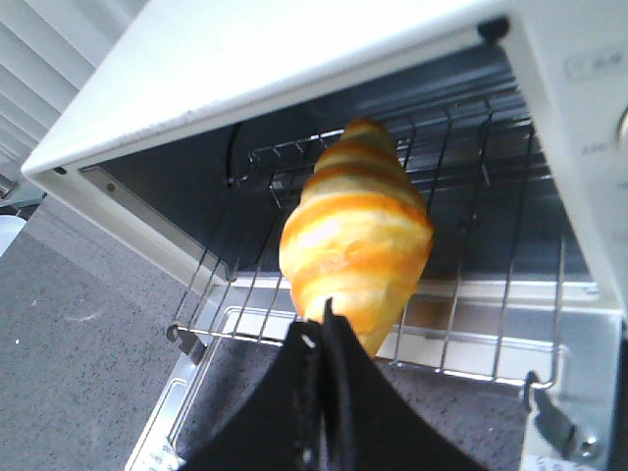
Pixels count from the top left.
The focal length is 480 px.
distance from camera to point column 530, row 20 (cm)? 11.2 cm
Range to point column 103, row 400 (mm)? 457 mm
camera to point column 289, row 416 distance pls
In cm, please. 7.4 cm
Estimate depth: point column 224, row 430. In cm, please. 7.1 cm
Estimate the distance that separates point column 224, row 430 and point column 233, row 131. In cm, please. 34.1 cm
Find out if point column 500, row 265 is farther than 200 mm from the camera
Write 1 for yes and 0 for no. 1
